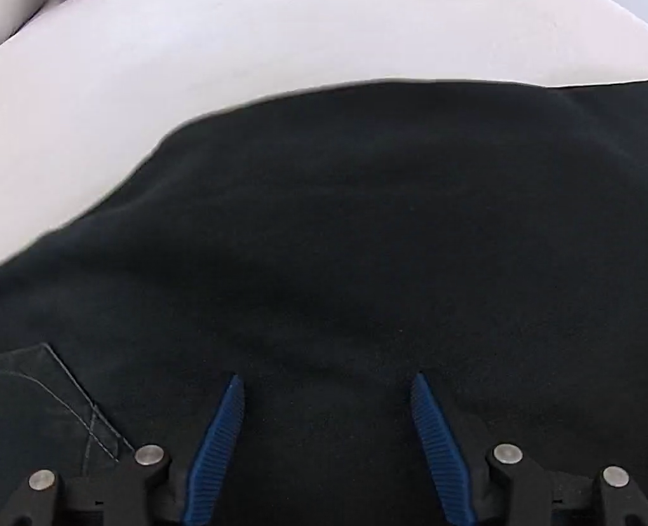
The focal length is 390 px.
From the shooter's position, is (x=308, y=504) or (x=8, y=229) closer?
(x=308, y=504)

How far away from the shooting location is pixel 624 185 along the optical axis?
0.139 metres

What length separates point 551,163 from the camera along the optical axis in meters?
0.147

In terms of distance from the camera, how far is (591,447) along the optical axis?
0.299ft

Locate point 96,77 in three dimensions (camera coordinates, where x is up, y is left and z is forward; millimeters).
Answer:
(181, 217, 300)

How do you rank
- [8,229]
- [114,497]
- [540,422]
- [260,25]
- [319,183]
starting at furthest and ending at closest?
[260,25] > [8,229] > [319,183] > [540,422] > [114,497]

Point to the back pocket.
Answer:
(26, 411)

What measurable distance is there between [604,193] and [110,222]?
0.216 m

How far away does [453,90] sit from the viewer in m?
0.173

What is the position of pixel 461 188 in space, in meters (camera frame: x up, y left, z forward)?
(0.029, -0.053, 0.142)

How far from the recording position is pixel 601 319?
0.113m

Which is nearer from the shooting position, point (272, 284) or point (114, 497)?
point (114, 497)

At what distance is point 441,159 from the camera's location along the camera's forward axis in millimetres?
151

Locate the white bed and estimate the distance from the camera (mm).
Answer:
[324, 5], 289 mm

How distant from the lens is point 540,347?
0.113 metres

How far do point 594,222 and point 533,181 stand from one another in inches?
1.23

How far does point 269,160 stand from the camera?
6.27 inches

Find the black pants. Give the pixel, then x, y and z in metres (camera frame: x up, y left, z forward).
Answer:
[388, 253], at (0.003, -0.022, 0.131)
